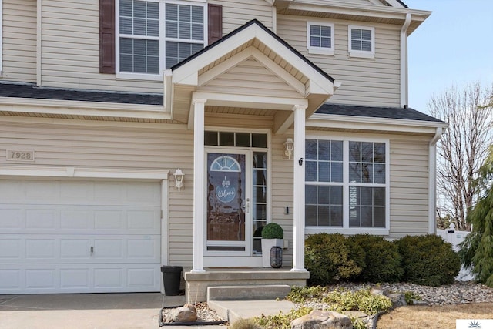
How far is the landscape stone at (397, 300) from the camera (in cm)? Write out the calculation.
Endpoints: (387, 296), (404, 296)
Actual span: about 24.2 cm
Span in the image = 404 - 387 = 17 px
Focal length: about 490 px
Depth = focal length * actual span / span in the image = 490 * 24.2 / 17 = 697.5 cm
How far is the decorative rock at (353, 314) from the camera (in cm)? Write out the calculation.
Endpoints: (342, 312), (367, 315)
Actual span: about 30.8 cm
Span in the image = sqrt((367 - 342)^2 + (315 - 312)^2) = 25 px
Depth = focal length * actual span / span in the image = 490 * 30.8 / 25 = 603.7 cm
